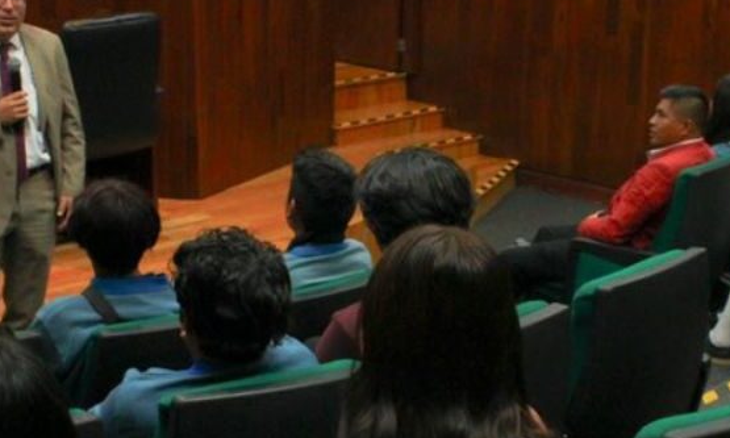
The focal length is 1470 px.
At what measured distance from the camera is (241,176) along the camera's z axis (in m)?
6.67

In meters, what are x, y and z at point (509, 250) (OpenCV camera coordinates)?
(0.45, 0.10, 4.58)

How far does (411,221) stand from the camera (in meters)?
2.91

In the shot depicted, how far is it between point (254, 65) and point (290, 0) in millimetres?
398

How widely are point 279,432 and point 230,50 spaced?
439 centimetres

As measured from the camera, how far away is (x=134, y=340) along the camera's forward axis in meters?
2.77

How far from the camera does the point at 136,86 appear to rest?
5720 mm

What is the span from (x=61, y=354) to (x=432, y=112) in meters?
4.92

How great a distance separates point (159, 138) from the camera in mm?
6415

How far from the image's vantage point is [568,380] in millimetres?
2732

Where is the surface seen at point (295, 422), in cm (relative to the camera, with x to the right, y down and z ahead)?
(-11, 31, 224)

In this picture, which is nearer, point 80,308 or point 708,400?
point 80,308

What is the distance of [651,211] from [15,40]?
6.03 ft

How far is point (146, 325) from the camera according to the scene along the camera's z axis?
2.82 metres

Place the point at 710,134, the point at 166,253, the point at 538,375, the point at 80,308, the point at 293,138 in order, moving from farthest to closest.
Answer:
1. the point at 293,138
2. the point at 166,253
3. the point at 710,134
4. the point at 80,308
5. the point at 538,375

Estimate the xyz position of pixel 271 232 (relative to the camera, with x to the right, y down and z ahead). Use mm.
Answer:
(-377, 53, 5920)

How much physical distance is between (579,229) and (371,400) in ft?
9.04

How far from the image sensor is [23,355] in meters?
1.38

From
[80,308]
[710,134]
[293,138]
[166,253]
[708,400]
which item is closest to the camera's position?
[80,308]

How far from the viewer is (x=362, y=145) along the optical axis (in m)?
7.35

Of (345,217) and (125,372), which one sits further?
(345,217)

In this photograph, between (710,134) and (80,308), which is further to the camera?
(710,134)

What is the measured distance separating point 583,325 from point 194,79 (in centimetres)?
394
